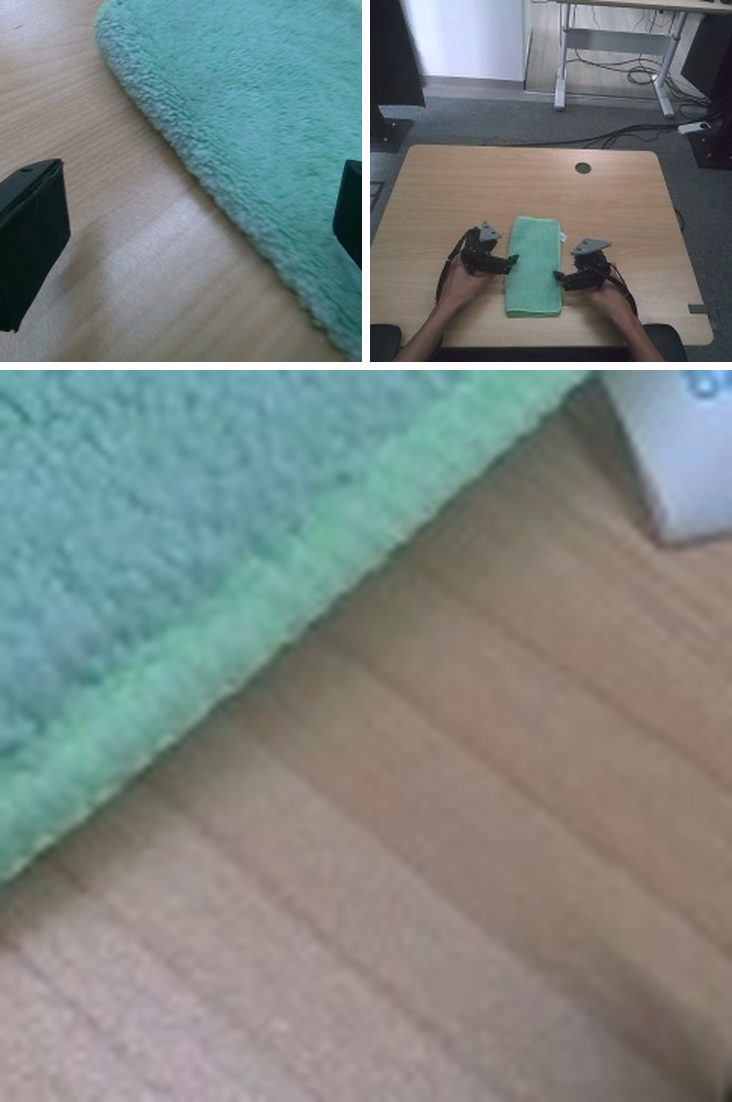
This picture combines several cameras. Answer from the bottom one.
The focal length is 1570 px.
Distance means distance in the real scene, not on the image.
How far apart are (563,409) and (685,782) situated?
0.037 m

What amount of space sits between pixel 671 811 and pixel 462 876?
1.7 cm

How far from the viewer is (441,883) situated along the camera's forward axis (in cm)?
11.5

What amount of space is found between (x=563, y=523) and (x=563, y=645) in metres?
0.012

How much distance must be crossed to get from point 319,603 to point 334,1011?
30 millimetres

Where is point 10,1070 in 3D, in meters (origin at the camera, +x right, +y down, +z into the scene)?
(-0.023, 0.022, 0.101)

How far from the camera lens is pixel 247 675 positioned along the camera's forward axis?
0.381 ft

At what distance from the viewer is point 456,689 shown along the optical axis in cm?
12.4

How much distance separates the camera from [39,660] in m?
0.103

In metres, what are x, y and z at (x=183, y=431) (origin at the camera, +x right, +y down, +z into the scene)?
(-0.014, -0.023, 0.120)

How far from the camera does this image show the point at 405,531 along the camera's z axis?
12.2 centimetres

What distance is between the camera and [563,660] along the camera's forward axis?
0.128 metres

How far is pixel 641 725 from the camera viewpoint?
12.6 cm

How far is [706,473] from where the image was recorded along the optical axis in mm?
137

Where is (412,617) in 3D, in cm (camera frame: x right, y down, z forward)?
(0.3, -0.9, 12.7)

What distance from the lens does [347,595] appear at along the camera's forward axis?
12.7cm
